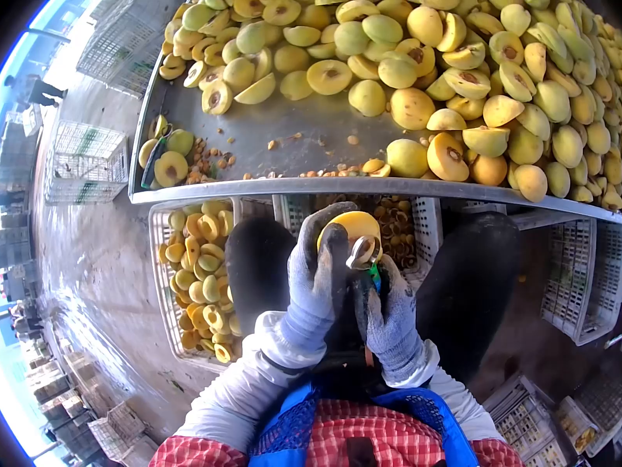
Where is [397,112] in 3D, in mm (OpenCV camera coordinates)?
(131, -189, 319)

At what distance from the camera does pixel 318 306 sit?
0.216m

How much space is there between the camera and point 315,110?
36.9cm

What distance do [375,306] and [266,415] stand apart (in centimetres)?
22.9

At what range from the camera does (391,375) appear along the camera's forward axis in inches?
9.15

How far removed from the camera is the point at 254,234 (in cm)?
45.1

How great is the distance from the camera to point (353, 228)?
0.215m

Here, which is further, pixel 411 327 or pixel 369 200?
pixel 369 200

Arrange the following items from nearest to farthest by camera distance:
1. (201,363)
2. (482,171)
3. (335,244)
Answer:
(335,244) < (482,171) < (201,363)

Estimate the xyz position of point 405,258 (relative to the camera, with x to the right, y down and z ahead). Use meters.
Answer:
(0.286, 0.075, 0.686)

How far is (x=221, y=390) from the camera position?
0.792 feet

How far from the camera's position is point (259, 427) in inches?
9.96

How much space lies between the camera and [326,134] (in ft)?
1.197

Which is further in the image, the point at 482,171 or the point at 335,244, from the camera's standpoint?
the point at 482,171

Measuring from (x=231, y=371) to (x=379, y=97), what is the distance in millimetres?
452

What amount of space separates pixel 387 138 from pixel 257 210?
0.438 metres

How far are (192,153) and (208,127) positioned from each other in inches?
2.45

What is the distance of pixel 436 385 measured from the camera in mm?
226

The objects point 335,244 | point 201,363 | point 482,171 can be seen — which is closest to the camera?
point 335,244

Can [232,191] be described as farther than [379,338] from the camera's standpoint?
Yes

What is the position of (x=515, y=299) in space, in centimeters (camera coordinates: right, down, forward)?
(70.1, 22.3, 57.0)

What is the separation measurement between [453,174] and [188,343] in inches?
34.18

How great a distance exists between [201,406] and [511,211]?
98.3 cm
